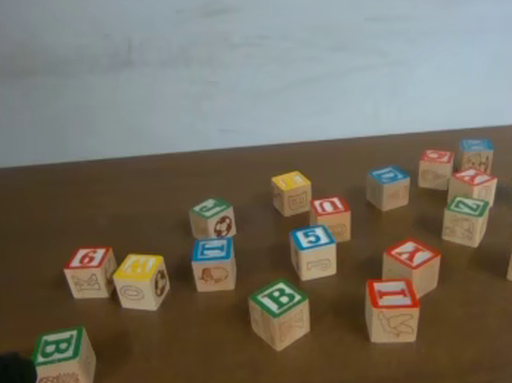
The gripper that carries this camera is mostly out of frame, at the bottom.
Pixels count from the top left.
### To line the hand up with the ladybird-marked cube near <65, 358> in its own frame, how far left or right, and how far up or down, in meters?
Move 0.125 meters to the left and 0.139 meters down.

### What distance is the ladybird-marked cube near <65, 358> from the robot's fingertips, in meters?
0.239 meters, roughly.

